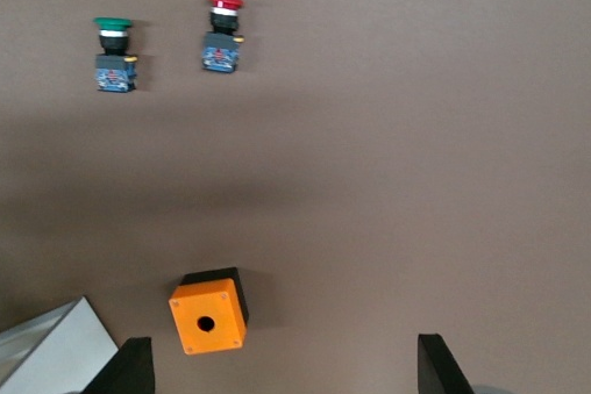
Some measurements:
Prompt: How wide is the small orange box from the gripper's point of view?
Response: 87 millimeters

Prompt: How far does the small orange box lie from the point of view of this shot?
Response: 528 millimeters

